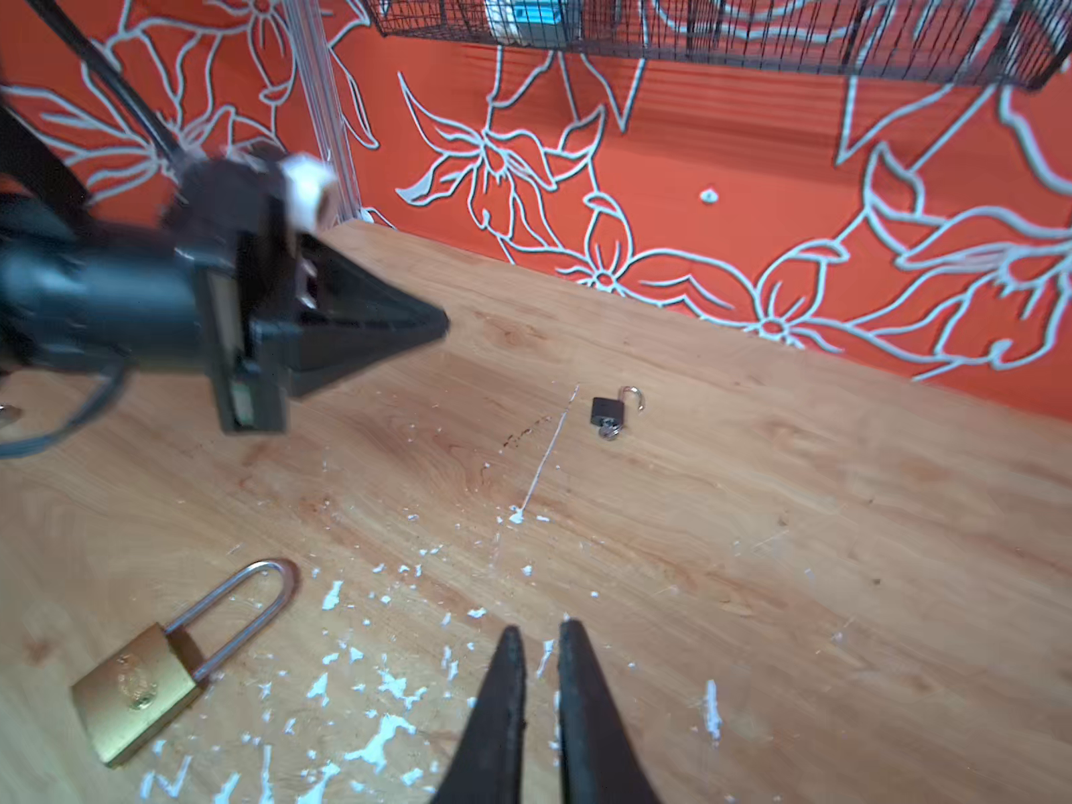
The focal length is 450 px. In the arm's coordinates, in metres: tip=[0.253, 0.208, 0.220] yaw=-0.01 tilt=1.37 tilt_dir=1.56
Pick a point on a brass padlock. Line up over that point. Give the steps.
Brass padlock: at (140, 688)
Spot straight below the gripper: below the image
Offset right in the image ≈ -0.228 m
Offset up in the image ≈ 0.062 m
Image right, in the arm's axes = (cos(yaw), sin(yaw)) = (cos(-0.01), sin(-0.01)) = (1.000, -0.010)
Image up, in the arm's axes = (-sin(yaw), cos(yaw)) = (0.010, 1.000)
Move = offset right × image right + offset up × image up = -0.228 × (1.000, -0.010) + 0.062 × (0.010, 1.000) = (-0.227, 0.064) m
New position = tip + move = (0.253, 0.208) + (-0.227, 0.064) = (0.026, 0.272) m
Length of the move = √((-0.227)² + 0.064²) = 0.236 m
Lined up before moving (within 0.02 m)? 0.236 ≥ 0.02, so no
